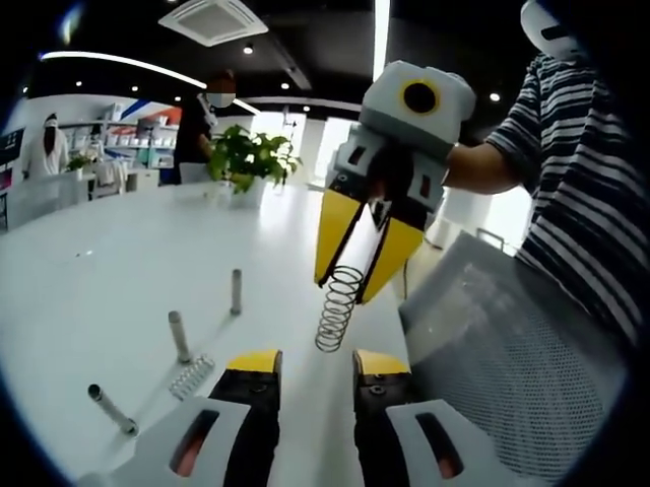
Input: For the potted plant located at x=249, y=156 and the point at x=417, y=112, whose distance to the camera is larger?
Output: potted plant located at x=249, y=156
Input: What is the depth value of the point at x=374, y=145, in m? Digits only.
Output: 0.138
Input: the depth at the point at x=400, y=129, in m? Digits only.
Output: 0.134
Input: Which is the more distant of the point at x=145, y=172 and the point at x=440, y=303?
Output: point at x=145, y=172
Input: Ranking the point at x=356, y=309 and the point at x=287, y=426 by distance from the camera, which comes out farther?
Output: point at x=356, y=309
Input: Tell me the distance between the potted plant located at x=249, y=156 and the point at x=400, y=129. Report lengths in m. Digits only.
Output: 0.733
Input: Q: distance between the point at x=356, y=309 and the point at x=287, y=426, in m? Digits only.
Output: 0.207
